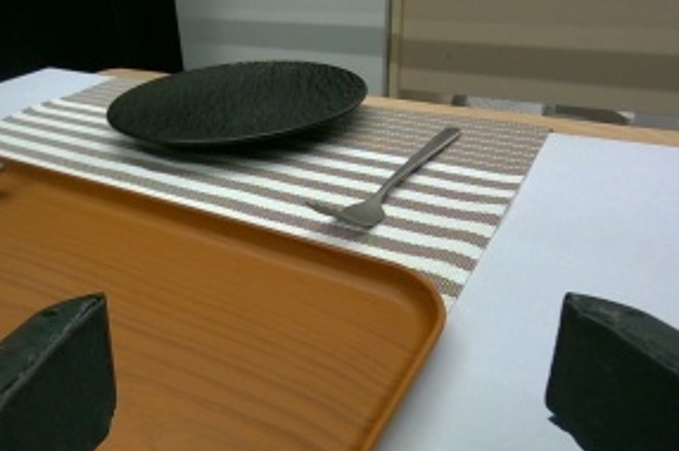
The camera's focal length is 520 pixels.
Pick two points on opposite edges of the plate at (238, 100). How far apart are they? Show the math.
True size ≈ 20.3 cm
Opposite edges: (107, 120), (366, 87)
Size in pixels = √((366 - 107)² + (120 - 87)²) = 261 px
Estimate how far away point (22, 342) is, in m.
0.075
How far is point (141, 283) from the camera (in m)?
0.247
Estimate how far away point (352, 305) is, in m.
0.223
